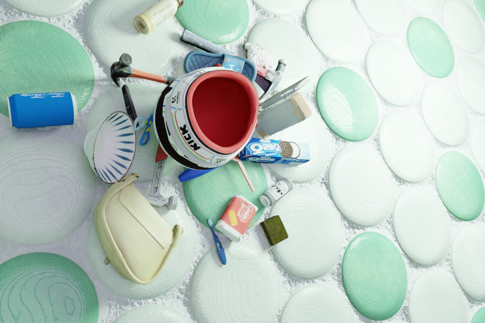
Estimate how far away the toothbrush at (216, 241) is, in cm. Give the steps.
Edge pixels: (209, 218), (225, 264)
True size parallel to the image plane ≈ 13.1 cm
Size in pixels = sqrt((225 - 209)^2 + (264 - 218)^2) = 49 px
Focal length ≈ 410 px
Depth = focal length * true size / size in pixels = 410 * 13.1 / 49 = 109.6 cm
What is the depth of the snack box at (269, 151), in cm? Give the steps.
Edge pixels: (240, 152), (310, 158)
True size parallel to the image plane ≈ 20.9 cm
Size in pixels = sqrt((310 - 240)^2 + (158 - 152)^2) = 70 px
Depth = focal length * true size / size in pixels = 410 * 20.9 / 70 = 122.4 cm
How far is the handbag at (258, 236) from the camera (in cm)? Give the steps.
Edge pixels: (229, 254), (284, 226)
True size parallel to the image plane ≈ 17.5 cm
Size in pixels = sqrt((284 - 229)^2 + (254 - 226)^2) = 62 px
Depth = focal length * true size / size in pixels = 410 * 17.5 / 62 = 115.7 cm
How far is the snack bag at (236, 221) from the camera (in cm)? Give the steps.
Edge pixels: (248, 200), (225, 236)
True size parallel to the image plane ≈ 11.6 cm
Size in pixels = sqrt((248 - 225)^2 + (236 - 200)^2) = 43 px
Depth = focal length * true size / size in pixels = 410 * 11.6 / 43 = 110.6 cm
